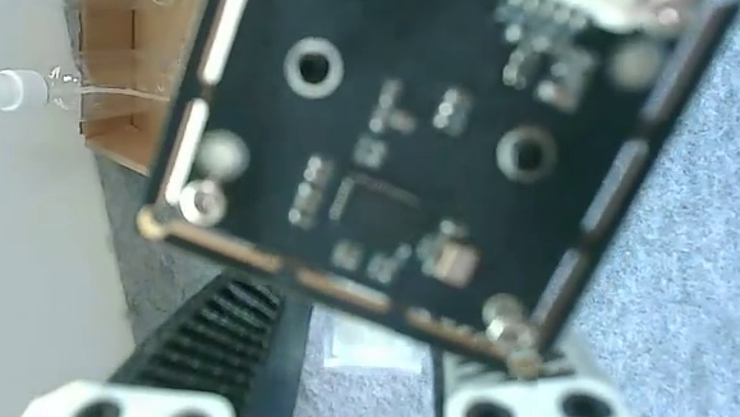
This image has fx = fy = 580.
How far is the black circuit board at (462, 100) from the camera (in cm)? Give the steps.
Physical size: about 5.9 cm
Endpoints: (207, 4), (647, 171)
Size in the image = sqrt((647 - 207)^2 + (171 - 4)^2) = 471 px
Distance from the camera = focal length * physical size / size in the image = 580 * 5.9 / 471 = 7.3 cm
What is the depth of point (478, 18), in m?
0.070
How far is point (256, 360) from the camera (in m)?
0.091
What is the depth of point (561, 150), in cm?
7.3
